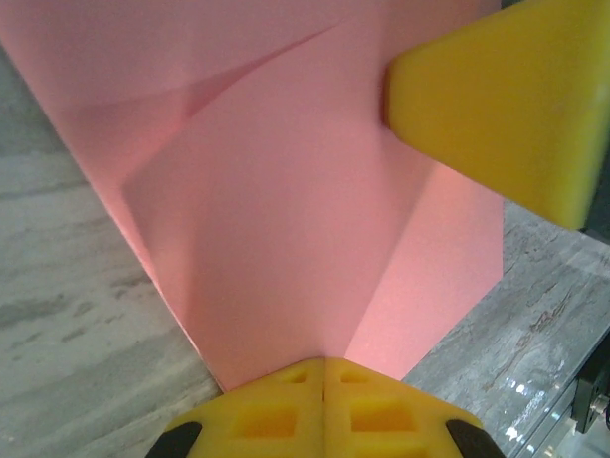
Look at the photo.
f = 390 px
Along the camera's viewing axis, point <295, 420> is seven centimetres out.
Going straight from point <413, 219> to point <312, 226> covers three centimetres.
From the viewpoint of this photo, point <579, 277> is nineteen centimetres away.
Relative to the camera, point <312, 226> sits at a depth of eight centimetres.
